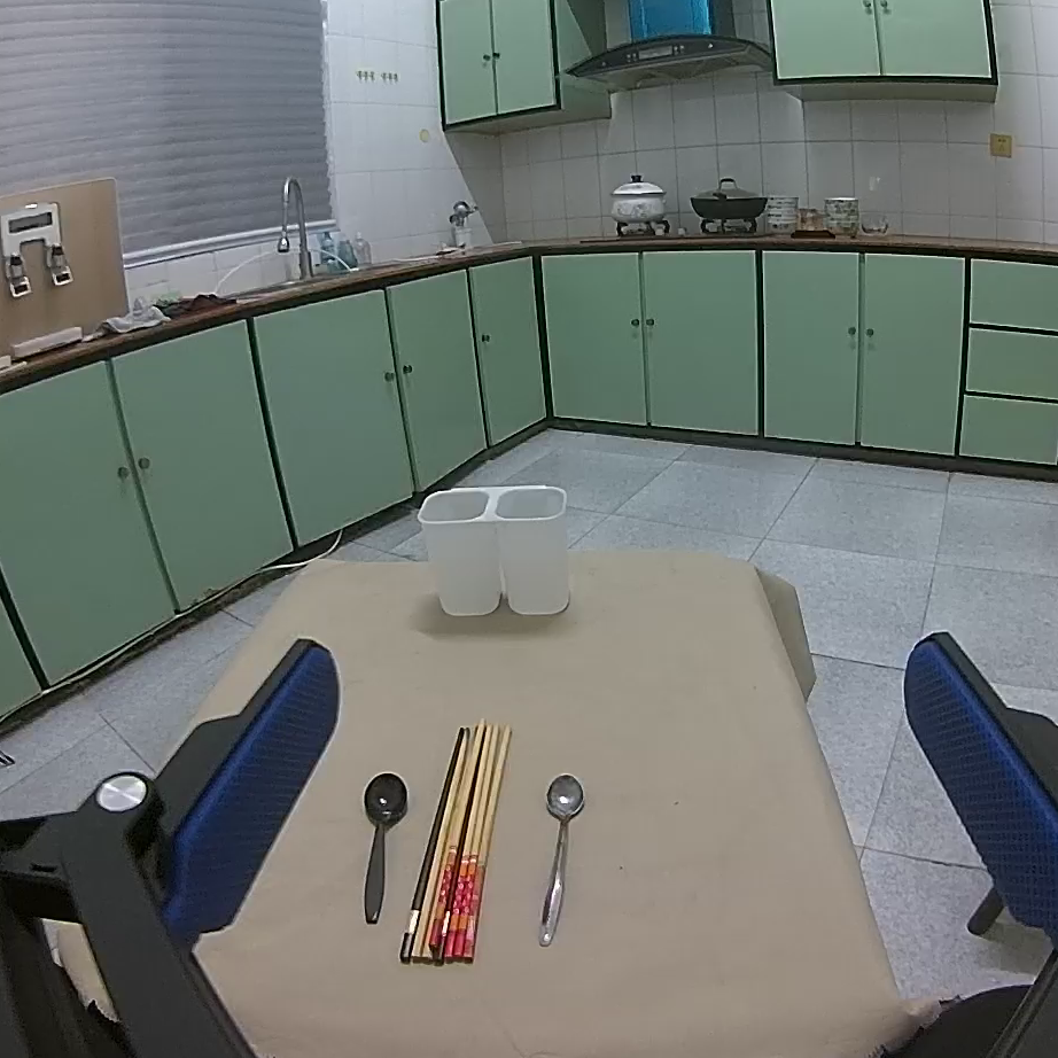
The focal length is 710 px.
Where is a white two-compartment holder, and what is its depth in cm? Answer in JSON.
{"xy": [490, 541], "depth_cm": 70.9}
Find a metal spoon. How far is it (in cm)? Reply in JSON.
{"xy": [566, 794], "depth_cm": 49.4}
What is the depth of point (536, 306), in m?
2.876
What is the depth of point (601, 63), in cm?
249.6
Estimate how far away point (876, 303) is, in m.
2.255
